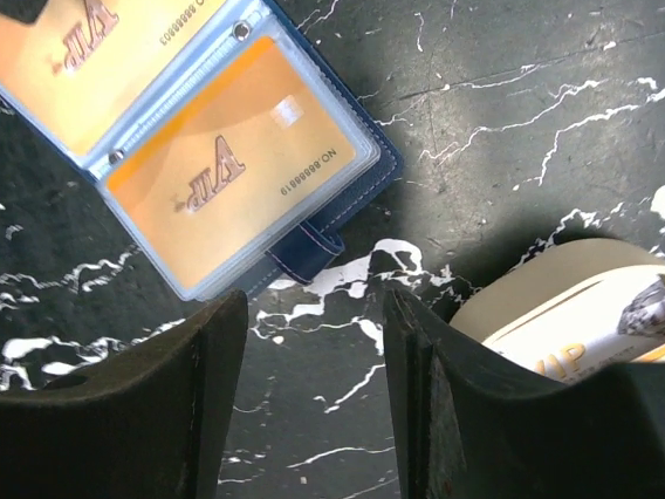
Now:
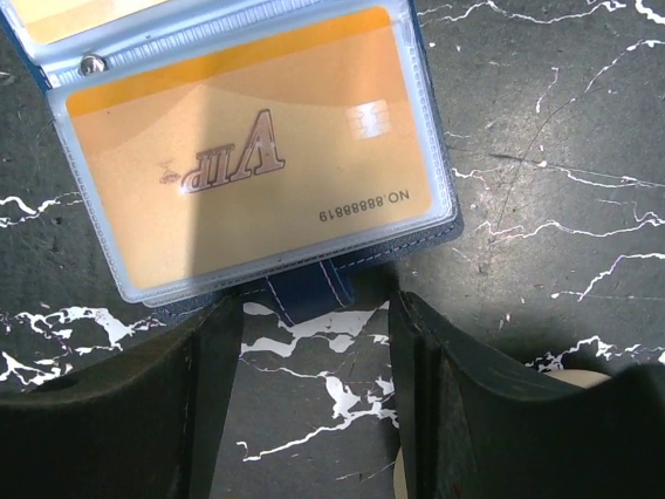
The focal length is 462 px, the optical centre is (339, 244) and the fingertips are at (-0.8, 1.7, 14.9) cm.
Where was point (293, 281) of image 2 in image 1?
[288, 248]
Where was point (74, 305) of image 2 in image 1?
[163, 323]
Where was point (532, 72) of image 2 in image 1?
[401, 24]
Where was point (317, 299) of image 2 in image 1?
[313, 255]
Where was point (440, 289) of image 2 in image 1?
[414, 218]
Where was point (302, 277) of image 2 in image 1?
[292, 241]
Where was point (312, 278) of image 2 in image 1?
[300, 240]
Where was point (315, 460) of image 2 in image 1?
[383, 397]
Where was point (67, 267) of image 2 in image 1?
[150, 297]
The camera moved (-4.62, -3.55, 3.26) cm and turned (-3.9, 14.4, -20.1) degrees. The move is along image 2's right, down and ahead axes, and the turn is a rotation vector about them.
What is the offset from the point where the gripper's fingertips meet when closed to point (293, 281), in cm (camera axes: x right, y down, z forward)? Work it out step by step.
Same point in image 1: (288, 248)
Lens distortion: small
Without the rotation = (288, 248) rotated by (3.9, -14.4, 20.1) degrees = (174, 176)
Disparity in x = 174 - 293 = -119 px
Pixels from centre = 174 - 339 = -165 px
Depth = (focal length · move right - pixels from centre · move ahead) / disparity = (462 · (-4.62) - (-165) · 3.26) / (-119) = (-2134.44 - (-537.9)) / (-119) = -1596.54 / (-119) = 13.4 cm
Right of the camera = (x - centre x) · depth / focal length = (293 - 339) · 13.4 / 462 = -1.3 cm
Down from the camera = (y - centre y) · depth / focal length = (281 - 244) · 13.4 / 462 = 1.1 cm
From the fingertips = (right, down, depth) - fingertips = (-1.3, 1.1, 13.4) - (-0.8, 1.7, 14.9) = (-0.5, -0.6, -1.5) cm
Would closing now pinch that exact spot? maybe
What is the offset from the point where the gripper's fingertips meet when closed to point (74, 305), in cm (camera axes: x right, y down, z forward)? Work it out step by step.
Same point in image 1: (163, 323)
Lens distortion: small
Without the rotation = (163, 323) rotated by (3.9, -14.4, 20.1) degrees = (2, 204)
Disparity in y = 204 - 305 = -101 px
Pixels from centre = 204 - 244 = -40 px
Depth = (focal length · move down - pixels from centre · move ahead) / disparity = (462 · (-3.55) - (-40) · 3.26) / (-101) = (-1640.1 - (-130.4)) / (-101) = -1509.7 / (-101) = 14.9 cm
Right of the camera = (x - centre x) · depth / focal length = (74 - 339) · 14.9 / 462 = -8.5 cm
Down from the camera = (y - centre y) · depth / focal length = (305 - 244) · 14.9 / 462 = 2.0 cm
From the fingertips = (right, down, depth) - fingertips = (-8.5, 2.0, 14.9) - (-0.8, 1.7, 14.9) = (-7.7, 0.3, 0.0) cm
Would closing now pinch that exact spot? no
